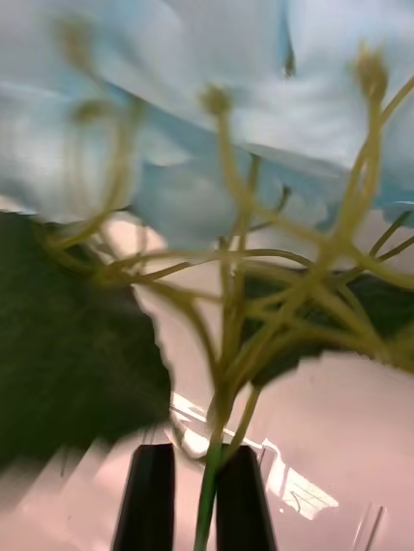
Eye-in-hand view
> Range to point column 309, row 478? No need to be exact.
roughly 17 cm
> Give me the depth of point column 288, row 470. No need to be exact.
roughly 18 cm
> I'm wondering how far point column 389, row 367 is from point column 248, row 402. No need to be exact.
roughly 7 cm
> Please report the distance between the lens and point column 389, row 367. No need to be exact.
roughly 16 cm
